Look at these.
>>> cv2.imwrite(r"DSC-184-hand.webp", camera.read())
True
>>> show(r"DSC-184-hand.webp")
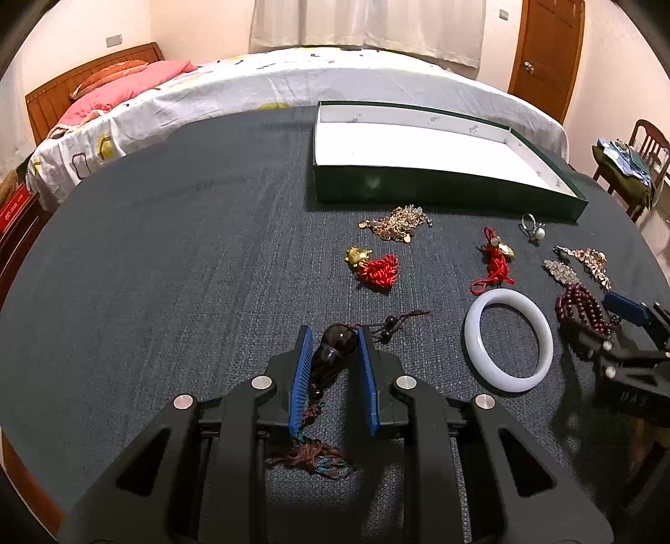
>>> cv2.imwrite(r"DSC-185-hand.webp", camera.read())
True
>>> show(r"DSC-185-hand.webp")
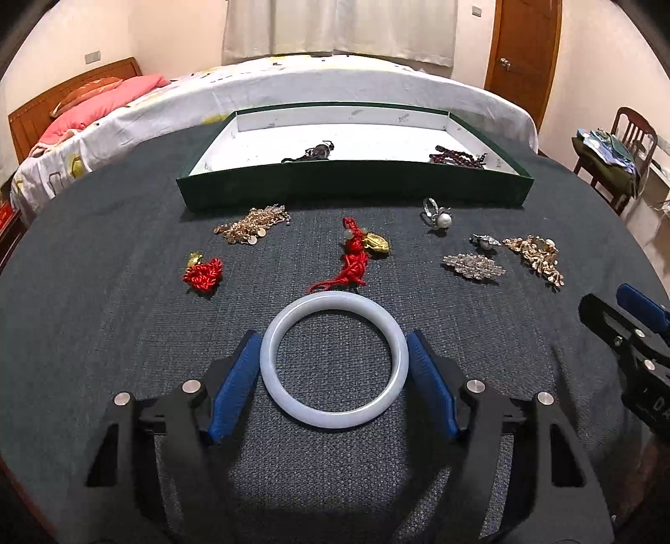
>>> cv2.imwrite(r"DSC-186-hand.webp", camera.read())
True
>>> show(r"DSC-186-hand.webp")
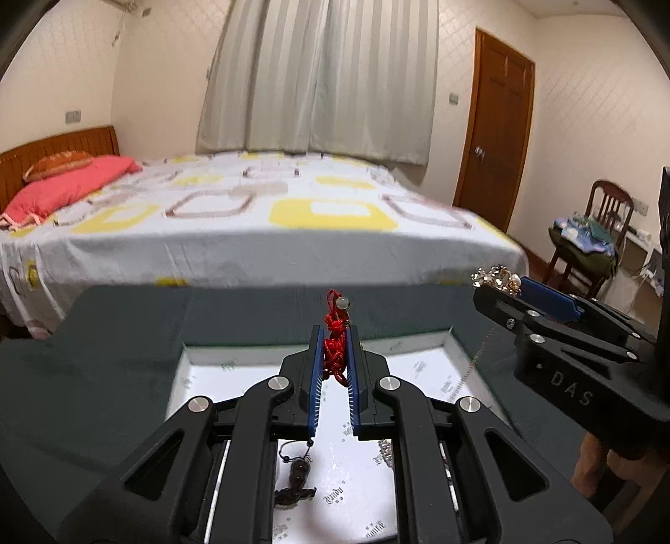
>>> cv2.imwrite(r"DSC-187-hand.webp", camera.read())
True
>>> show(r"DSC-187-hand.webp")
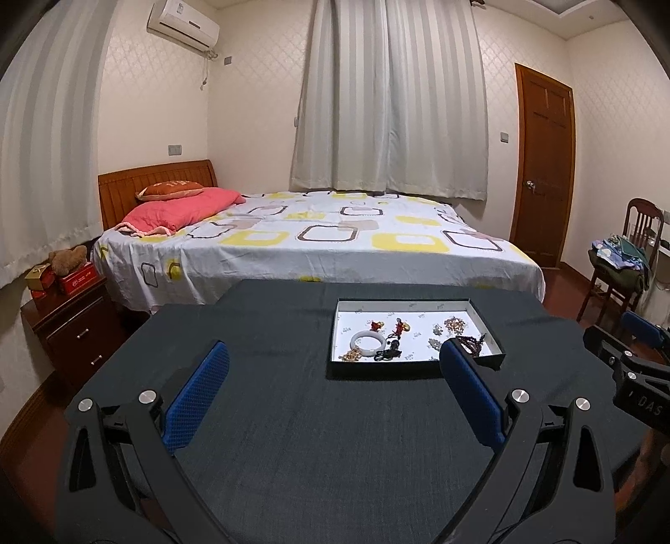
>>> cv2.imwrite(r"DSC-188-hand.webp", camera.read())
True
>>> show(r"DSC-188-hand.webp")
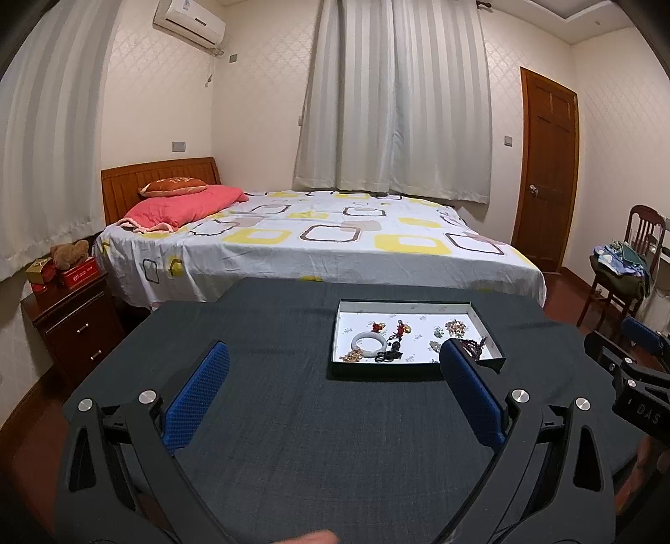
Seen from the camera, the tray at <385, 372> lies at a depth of 16.0 inches.
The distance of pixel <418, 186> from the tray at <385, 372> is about 73.0 inches.
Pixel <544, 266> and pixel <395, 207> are 77.4 inches apart.
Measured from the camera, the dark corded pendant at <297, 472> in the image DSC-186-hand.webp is 6.4 inches away.
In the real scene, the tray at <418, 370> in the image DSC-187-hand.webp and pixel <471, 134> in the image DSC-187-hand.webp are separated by 82.8 inches, point to point.
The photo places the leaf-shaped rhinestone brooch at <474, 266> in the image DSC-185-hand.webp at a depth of 6.1 inches.
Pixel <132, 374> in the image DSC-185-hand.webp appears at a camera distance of 4.0 inches.
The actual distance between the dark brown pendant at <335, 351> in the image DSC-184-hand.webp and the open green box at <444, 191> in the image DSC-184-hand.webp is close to 6.4 inches.
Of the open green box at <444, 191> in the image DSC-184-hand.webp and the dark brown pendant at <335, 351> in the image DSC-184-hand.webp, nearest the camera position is the dark brown pendant.
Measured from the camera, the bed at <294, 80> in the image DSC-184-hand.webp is 17.7 inches away.
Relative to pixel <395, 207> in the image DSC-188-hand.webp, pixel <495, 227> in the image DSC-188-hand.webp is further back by 18.8 inches.
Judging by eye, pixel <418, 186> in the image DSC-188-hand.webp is 76.4 inches from the camera.
